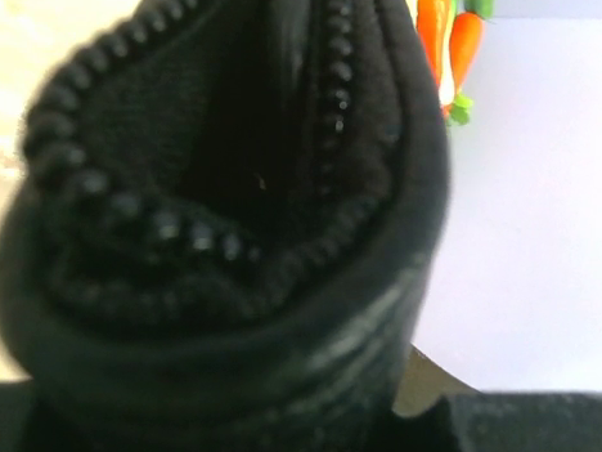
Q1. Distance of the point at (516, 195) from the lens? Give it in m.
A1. 0.797 meters

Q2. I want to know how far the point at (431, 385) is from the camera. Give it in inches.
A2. 2.8 inches

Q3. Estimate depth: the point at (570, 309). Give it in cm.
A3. 73.9 centimeters

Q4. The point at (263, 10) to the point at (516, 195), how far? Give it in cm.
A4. 79.6 centimeters

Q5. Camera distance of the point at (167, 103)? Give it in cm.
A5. 7.6 centimeters

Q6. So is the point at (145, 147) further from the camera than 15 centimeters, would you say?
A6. no

